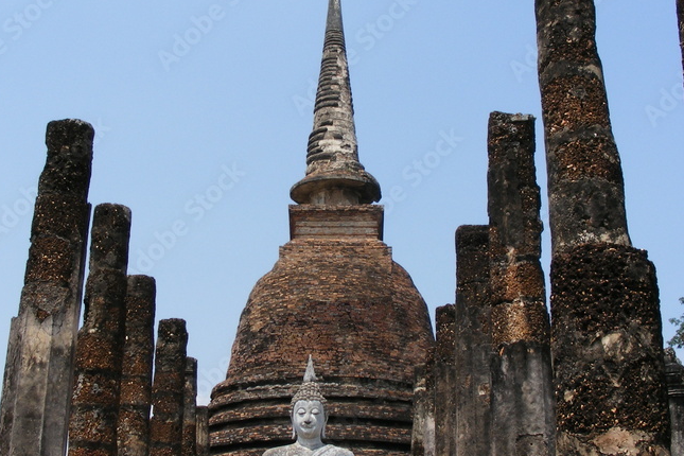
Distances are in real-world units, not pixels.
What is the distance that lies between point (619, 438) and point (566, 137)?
2632mm

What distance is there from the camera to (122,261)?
12.8 metres

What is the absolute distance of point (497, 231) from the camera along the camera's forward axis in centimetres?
1051

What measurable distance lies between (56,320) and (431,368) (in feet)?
23.2

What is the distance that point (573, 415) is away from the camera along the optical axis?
21.1 feet

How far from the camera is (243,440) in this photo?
73.0ft

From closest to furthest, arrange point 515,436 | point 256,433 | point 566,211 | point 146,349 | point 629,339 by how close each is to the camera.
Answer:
point 629,339, point 566,211, point 515,436, point 146,349, point 256,433

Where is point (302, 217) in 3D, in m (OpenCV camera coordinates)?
(-0.87, -0.22, 25.61)

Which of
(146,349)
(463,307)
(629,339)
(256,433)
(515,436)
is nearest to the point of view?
(629,339)

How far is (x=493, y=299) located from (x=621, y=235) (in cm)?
262

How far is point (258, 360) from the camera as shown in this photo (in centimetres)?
2333

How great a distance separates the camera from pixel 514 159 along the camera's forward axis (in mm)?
10609

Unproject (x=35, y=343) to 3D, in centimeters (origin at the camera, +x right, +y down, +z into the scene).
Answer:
(-266, 100, 997)

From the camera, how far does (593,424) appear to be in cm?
632

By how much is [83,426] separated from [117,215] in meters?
2.53

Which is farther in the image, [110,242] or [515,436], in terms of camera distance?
[110,242]

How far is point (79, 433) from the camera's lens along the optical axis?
11529mm

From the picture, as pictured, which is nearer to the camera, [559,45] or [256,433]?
[559,45]

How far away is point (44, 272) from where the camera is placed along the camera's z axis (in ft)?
33.5

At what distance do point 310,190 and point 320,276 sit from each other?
314 cm

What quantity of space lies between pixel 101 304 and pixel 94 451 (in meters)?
1.59

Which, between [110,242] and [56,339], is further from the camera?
[110,242]

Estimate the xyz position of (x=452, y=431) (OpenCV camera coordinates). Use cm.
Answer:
(128, 237, 1364)
